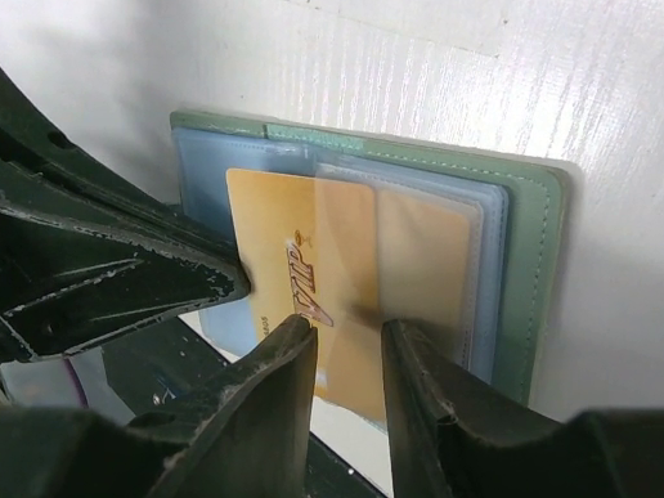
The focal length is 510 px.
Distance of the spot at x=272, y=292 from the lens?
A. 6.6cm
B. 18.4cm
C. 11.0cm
B. 18.4cm
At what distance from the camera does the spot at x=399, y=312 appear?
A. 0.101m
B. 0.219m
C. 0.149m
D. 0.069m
C. 0.149m
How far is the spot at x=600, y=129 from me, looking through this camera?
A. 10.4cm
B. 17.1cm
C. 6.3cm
A. 10.4cm
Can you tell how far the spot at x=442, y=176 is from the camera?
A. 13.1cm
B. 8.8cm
A. 13.1cm
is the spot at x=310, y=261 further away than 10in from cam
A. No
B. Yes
A. No
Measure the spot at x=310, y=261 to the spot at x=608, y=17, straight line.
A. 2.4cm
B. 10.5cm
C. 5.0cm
B. 10.5cm
